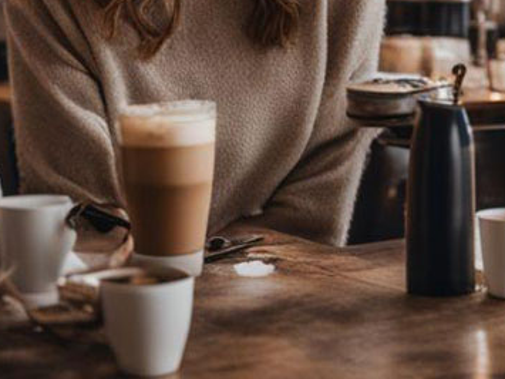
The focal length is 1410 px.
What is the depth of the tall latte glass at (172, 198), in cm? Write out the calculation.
Edges: (168, 101), (168, 268)
True size ≈ 19.0 cm
Size in pixels = 268 − 101 = 167 px
Depth = focal length × true size ÷ size in pixels = 1410 × 19.0 ÷ 167 = 160.4 cm
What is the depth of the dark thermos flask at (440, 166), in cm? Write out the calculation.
Edges: (453, 68), (451, 297)
True size ≈ 26.6 cm
Size in pixels = √((453 − 451)² + (297 − 68)²) = 229 px
Depth = focal length × true size ÷ size in pixels = 1410 × 26.6 ÷ 229 = 163.8 cm
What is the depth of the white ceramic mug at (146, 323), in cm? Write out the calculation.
Edges: (146, 269), (146, 378)
True size ≈ 10.1 cm
Size in pixels = 378 − 269 = 109 px
Depth = focal length × true size ÷ size in pixels = 1410 × 10.1 ÷ 109 = 130.7 cm
